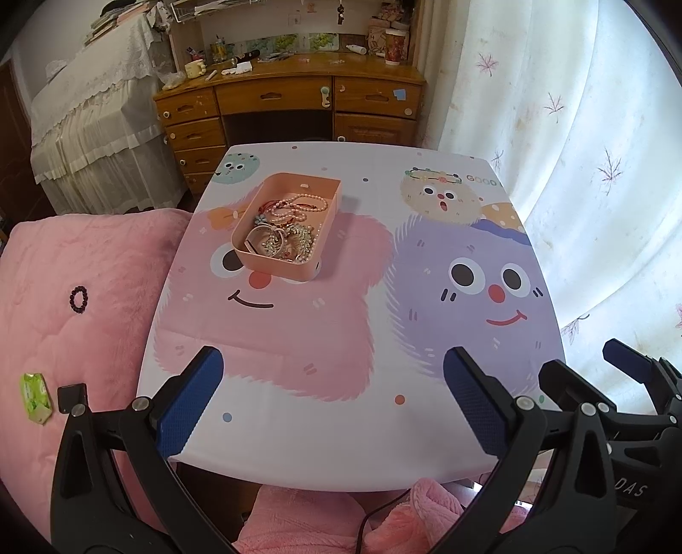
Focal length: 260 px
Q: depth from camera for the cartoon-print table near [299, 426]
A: 26.9 cm
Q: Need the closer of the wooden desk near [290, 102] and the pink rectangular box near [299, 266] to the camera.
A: the pink rectangular box
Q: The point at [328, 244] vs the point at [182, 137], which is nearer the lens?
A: the point at [328, 244]
